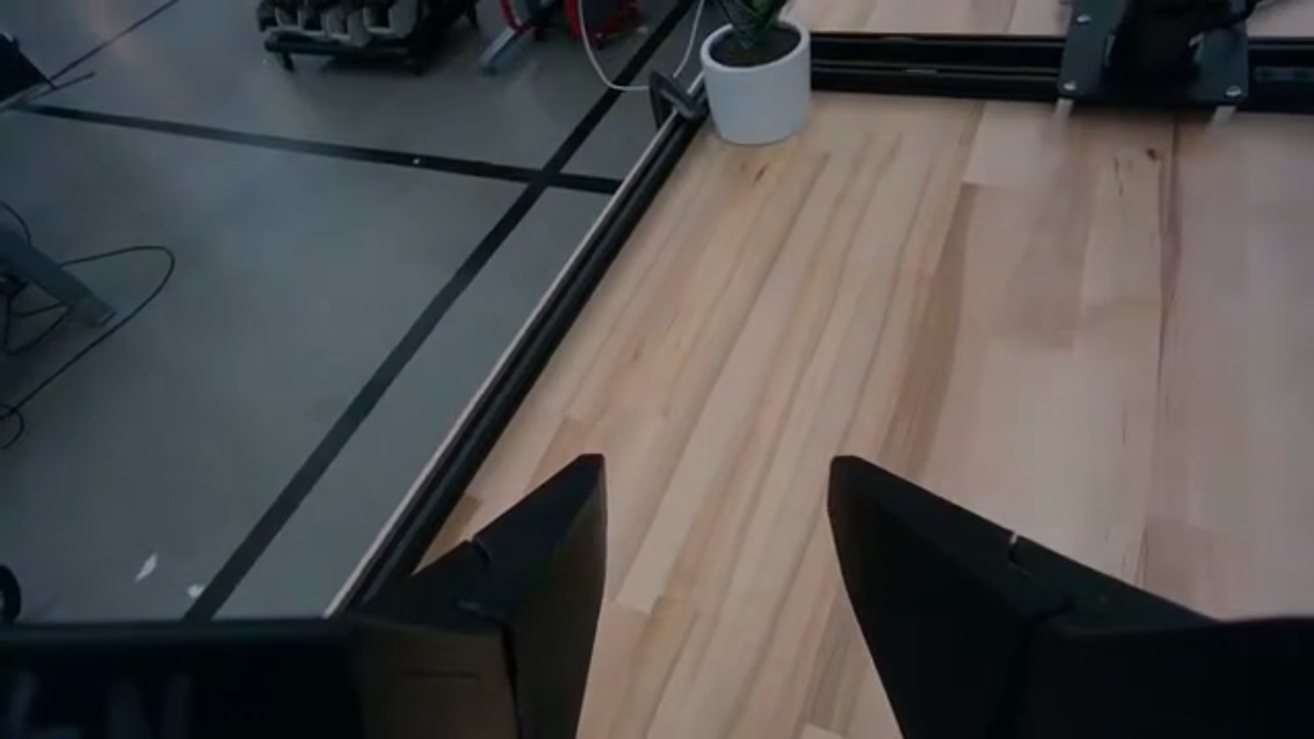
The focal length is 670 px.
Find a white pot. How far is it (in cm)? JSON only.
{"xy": [760, 95], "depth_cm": 57.3}
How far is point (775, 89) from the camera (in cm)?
57.1
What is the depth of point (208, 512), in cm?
157.2
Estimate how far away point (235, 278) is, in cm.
214.4
